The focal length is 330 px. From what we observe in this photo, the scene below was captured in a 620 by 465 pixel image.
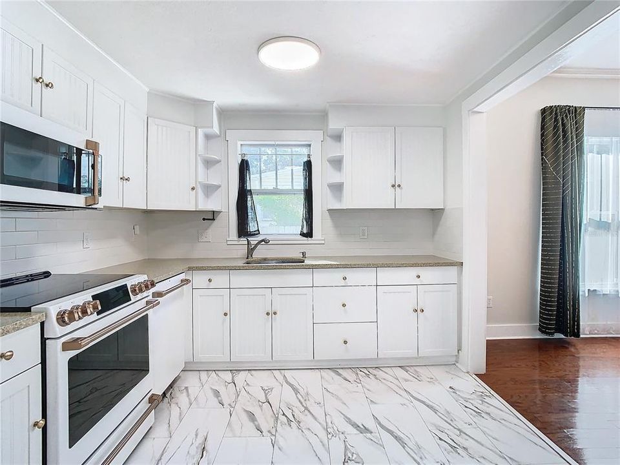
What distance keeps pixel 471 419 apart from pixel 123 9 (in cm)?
314

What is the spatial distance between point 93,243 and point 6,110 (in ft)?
4.59

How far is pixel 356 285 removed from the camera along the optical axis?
9.37 ft

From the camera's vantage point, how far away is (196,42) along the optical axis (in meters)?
2.06

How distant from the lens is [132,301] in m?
1.80

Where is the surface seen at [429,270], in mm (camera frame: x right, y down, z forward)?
(1052, 337, 2877)

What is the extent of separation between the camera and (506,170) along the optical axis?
3463mm

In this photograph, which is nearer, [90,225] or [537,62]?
[537,62]

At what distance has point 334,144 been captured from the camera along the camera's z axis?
135 inches

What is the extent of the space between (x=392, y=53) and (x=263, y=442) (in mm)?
2572

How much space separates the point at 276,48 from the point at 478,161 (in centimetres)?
184

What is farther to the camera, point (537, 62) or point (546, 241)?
point (546, 241)

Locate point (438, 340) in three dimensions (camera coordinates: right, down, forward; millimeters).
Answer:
(1127, 945, 2881)

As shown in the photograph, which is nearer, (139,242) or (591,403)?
(591,403)

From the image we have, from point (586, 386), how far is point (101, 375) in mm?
3275

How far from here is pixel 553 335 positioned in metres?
3.47

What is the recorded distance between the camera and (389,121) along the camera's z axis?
3184 mm

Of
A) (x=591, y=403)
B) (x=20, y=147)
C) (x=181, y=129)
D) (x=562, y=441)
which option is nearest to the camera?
(x=20, y=147)

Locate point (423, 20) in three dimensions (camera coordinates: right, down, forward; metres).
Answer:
(0.64, -1.19, 1.85)

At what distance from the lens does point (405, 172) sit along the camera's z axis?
319 centimetres

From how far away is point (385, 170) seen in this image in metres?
3.17

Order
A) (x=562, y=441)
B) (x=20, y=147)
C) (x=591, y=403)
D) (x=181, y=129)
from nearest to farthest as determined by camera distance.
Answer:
(x=20, y=147) → (x=562, y=441) → (x=591, y=403) → (x=181, y=129)

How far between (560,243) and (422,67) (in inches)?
92.3
